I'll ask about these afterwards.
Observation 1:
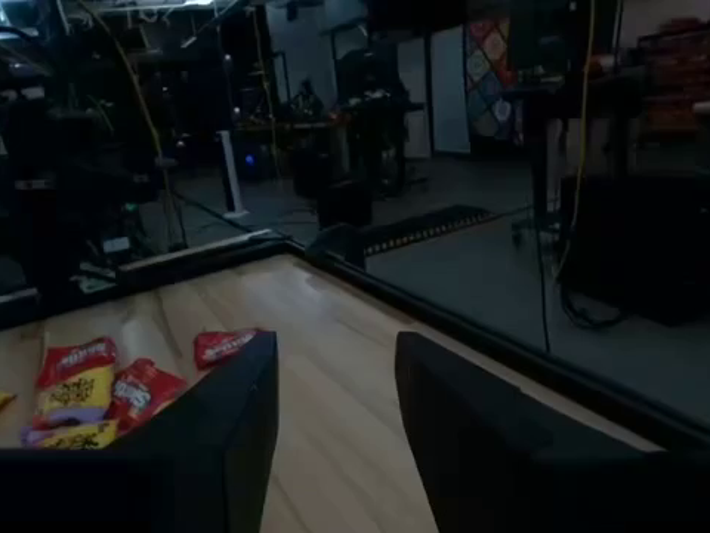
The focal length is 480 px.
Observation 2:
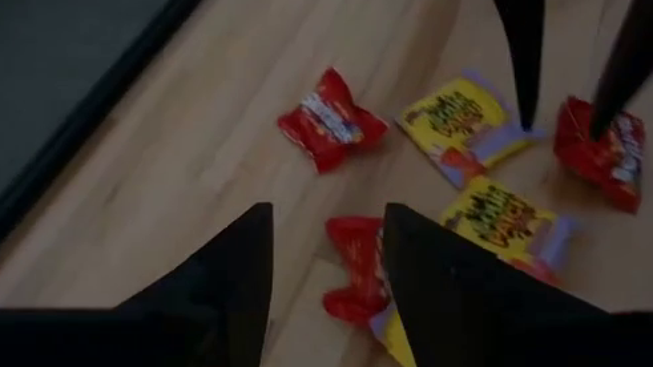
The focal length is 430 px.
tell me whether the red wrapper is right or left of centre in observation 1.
left
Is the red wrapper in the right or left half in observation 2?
right
